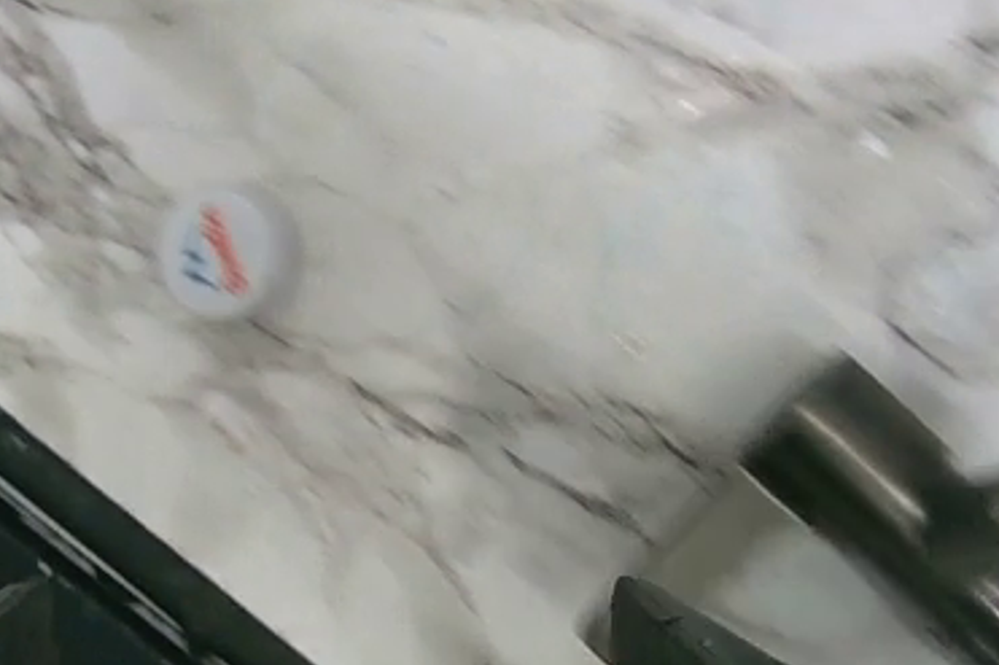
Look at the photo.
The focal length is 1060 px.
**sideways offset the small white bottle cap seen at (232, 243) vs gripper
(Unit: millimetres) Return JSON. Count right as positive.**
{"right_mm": -26}

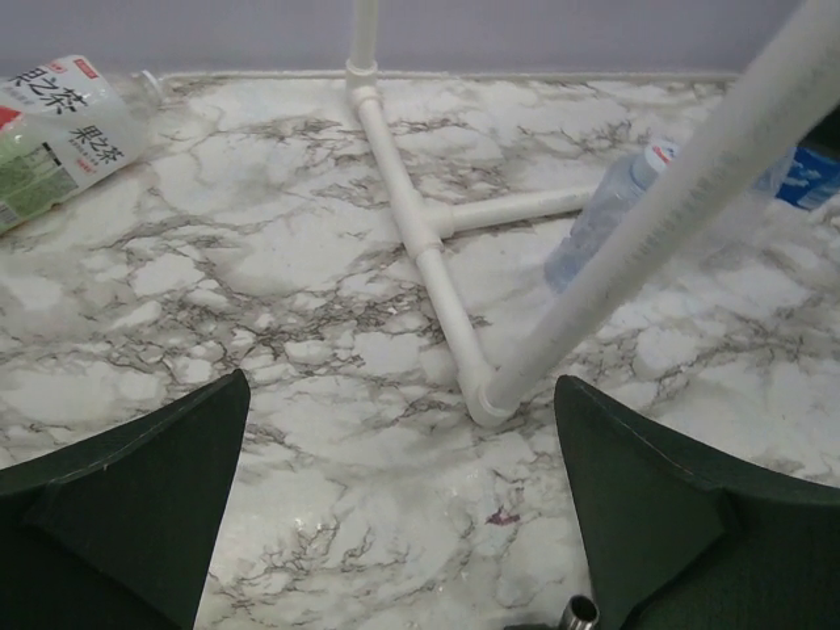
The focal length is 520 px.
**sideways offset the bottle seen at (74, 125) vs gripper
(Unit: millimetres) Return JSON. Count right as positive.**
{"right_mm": -291}

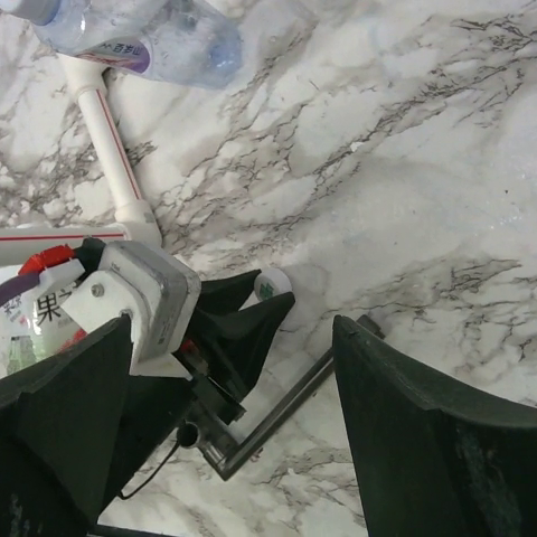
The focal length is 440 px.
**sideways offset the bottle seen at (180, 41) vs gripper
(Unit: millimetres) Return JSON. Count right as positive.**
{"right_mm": -38}

